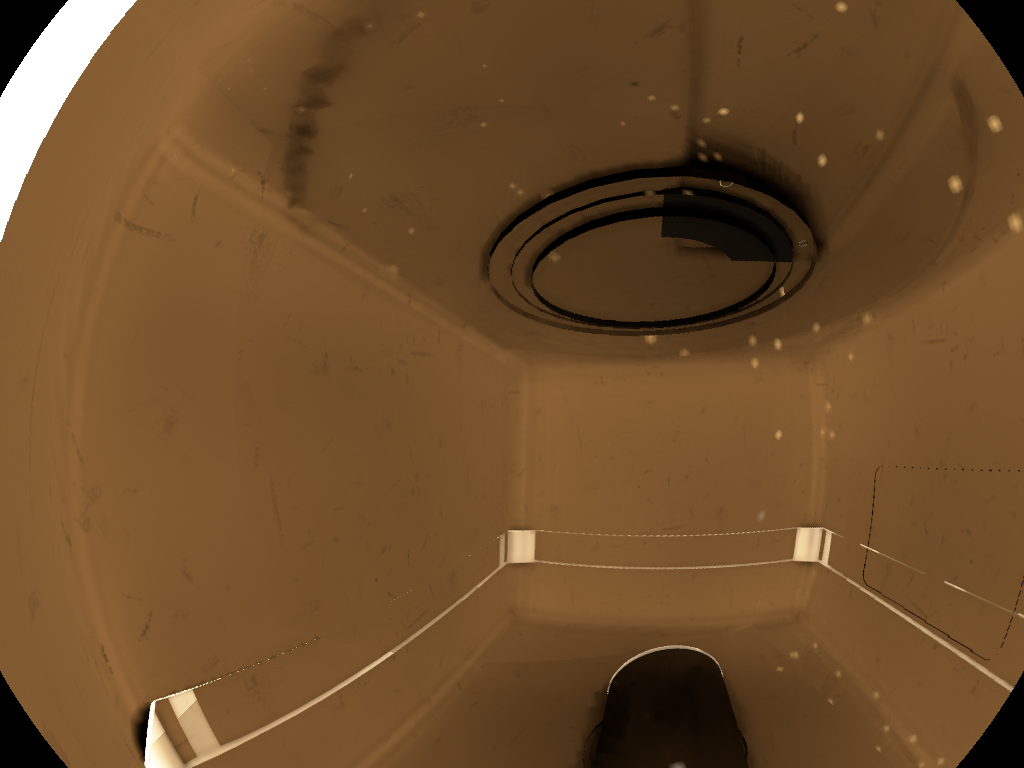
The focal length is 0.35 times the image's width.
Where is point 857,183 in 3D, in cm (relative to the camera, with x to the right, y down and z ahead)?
(13.1, -7.6, 7.2)

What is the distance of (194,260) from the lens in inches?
3.00

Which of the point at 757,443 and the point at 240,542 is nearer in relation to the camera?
the point at 240,542

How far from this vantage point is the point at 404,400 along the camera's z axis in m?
0.193

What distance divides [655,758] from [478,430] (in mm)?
260

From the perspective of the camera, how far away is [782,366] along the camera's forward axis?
0.945 feet

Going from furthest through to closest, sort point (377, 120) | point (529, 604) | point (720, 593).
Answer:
1. point (529, 604)
2. point (720, 593)
3. point (377, 120)

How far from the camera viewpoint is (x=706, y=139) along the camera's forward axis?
0.265 feet

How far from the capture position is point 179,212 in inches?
2.63

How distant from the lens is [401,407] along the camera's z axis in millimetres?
190

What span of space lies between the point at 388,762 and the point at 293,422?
0.672 ft

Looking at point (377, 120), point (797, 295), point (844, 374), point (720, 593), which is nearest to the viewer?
point (377, 120)

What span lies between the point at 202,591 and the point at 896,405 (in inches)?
15.31

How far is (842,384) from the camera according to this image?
0.224m

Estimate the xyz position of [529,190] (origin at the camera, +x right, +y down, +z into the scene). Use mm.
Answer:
(6, -66, 108)

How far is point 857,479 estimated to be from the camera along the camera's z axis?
19.0 centimetres

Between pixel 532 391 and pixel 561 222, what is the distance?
0.256 meters

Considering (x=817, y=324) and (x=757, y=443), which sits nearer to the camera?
(x=817, y=324)

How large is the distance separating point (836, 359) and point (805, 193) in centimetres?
24.5

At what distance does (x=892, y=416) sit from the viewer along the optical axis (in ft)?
0.490

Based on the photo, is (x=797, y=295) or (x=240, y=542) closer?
(x=240, y=542)

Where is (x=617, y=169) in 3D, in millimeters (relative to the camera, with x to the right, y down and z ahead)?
(33, -68, 94)

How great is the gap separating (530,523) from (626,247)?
0.968ft
